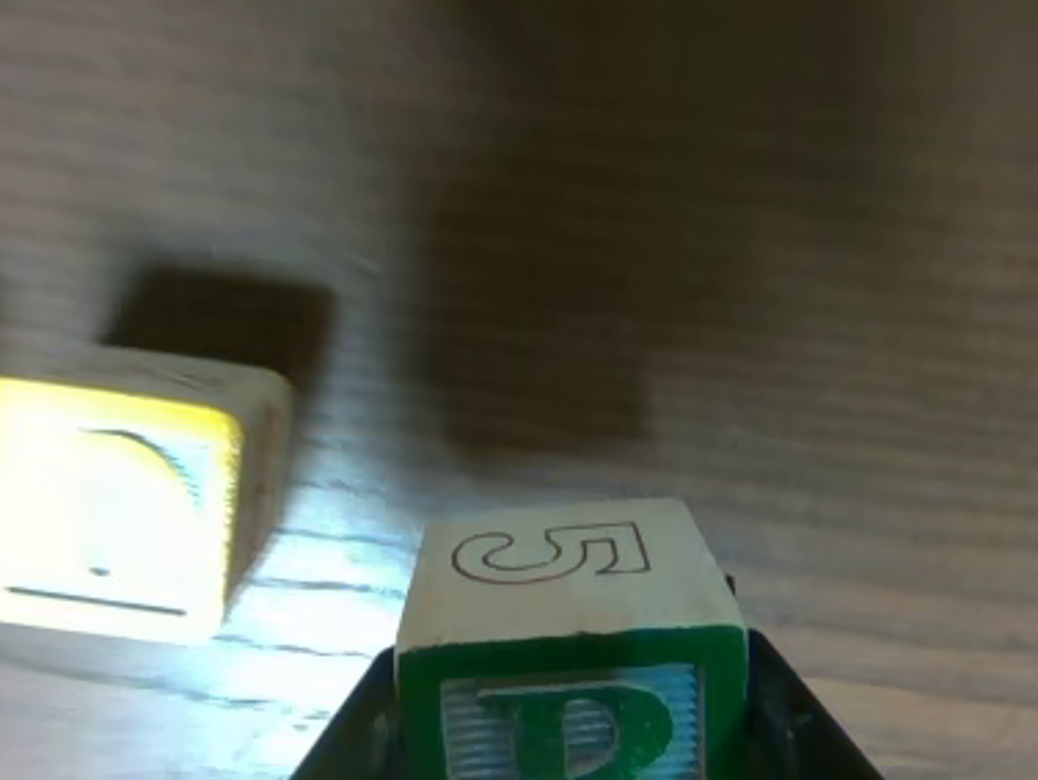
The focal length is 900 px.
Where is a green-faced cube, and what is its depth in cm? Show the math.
Position in the image: (571, 638)
Edge pixels: (400, 701), (745, 694)
Span in the image = sqrt((745 - 400)^2 + (701 - 694)^2) = 345 px
Actual span ≈ 3.0 cm
Distance = focal length * actual span / span in the image = 900 * 3.0 / 345 = 7.8 cm
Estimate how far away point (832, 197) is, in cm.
13.6
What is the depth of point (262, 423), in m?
0.118
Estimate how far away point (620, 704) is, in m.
0.076
